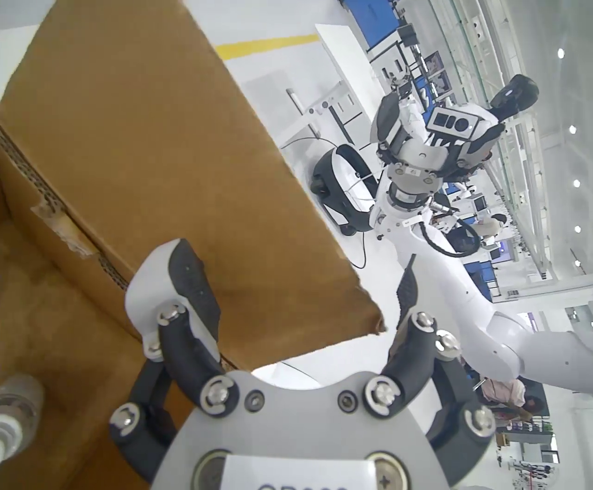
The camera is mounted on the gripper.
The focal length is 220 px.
- sensor-to-point at (470, 163) distance: 238 millimetres
- the point at (350, 226) distance from viewpoint: 1886 millimetres
- the point at (518, 288) depth: 6436 millimetres
- depth order the point at (294, 83) vs the point at (526, 83) - farther: the point at (294, 83)
- distance from camera to the point at (494, 132): 207 millimetres
- the point at (444, 378) distance from viewpoint: 78 millimetres
- true distance the point at (294, 83) to the point at (494, 132): 2350 millimetres
